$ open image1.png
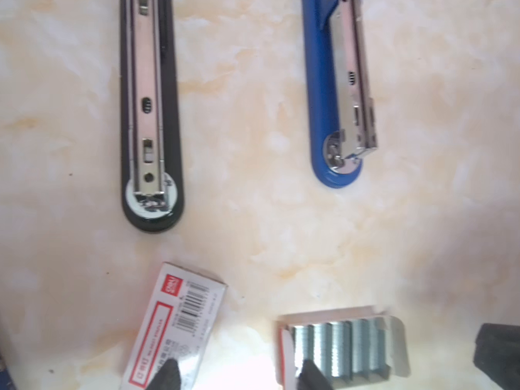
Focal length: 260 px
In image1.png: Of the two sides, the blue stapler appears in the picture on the right.
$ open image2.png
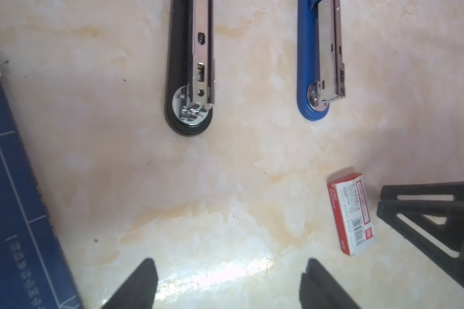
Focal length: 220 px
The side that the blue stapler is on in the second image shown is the right.
